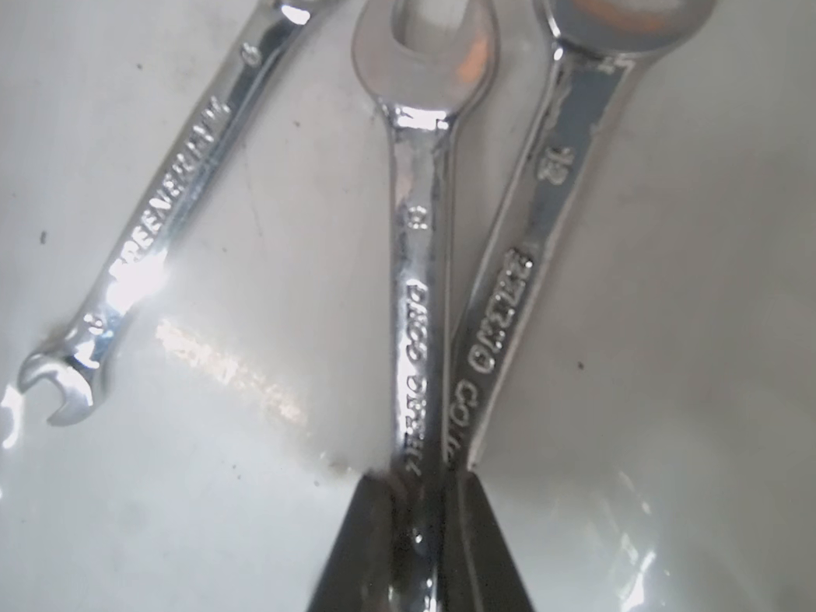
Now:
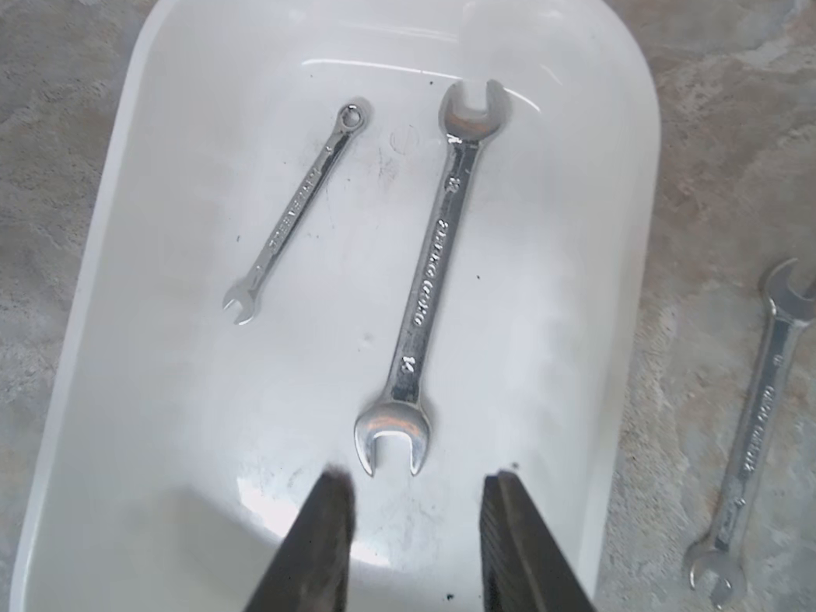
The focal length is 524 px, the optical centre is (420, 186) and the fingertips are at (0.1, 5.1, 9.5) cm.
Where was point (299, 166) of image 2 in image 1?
[178, 80]
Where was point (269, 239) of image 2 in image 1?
[116, 252]
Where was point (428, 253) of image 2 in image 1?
[469, 322]
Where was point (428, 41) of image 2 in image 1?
out of view
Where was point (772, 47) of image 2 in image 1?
out of view
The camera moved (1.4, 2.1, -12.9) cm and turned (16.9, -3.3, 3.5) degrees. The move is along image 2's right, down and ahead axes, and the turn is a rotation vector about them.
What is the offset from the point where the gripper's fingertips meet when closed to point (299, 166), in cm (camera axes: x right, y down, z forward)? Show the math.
Same point in image 1: (178, 80)
Lens distortion: small
Corrected for the turn = (178, 80) rotated by (-16.9, 3.3, -3.5) degrees = (215, 250)
Disparity in x = 215 - 299 = -84 px
Pixels from centre = 215 - 420 = -205 px
Depth = (focal length * move right - pixels from centre * move ahead) / disparity = (524 * 1.4 - (-205) * (-12.9)) / (-84) = (733.6 - 2644.5) / (-84) = -1910.9 / (-84) = 22.7 cm
Right of the camera = (x - centre x) * depth / focal length = (299 - 420) * 22.7 / 524 = -5.2 cm
Down from the camera = (y - centre y) * depth / focal length = (166 - 186) * 22.7 / 524 = -0.9 cm
From the fingertips = (right, down, depth) - fingertips = (-5.2, -0.9, 22.7) - (0.1, 5.1, 9.5) = (-5.3, -6.0, 13.2) cm
Between the fingers? no
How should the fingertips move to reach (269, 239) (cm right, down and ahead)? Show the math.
Same point in image 1: (116, 252)
Lens distortion: small
Corrected for the turn = (116, 252) rotated by (-16.9, 3.3, -3.5) degrees = (140, 434)
Disparity in y = 434 - 239 = 195 px
Pixels from centre = 434 - 186 = 248 px
Depth = (focal length * move down - pixels from centre * move ahead) / disparity = (524 * 2.1 - 248 * (-12.9)) / 195 = (1100.4 - (-3199.2)) / 195 = 4299.6 / 195 = 22.0 cm
Right of the camera = (x - centre x) * depth / focal length = (269 - 420) * 22.0 / 524 = -6.3 cm
Down from the camera = (y - centre y) * depth / focal length = (239 - 186) * 22.0 / 524 = 2.2 cm
From the fingertips = (right, down, depth) - fingertips = (-6.3, 2.2, 22.0) - (0.1, 5.1, 9.5) = (-6.4, -2.9, 12.5) cm
Between the fingers? no
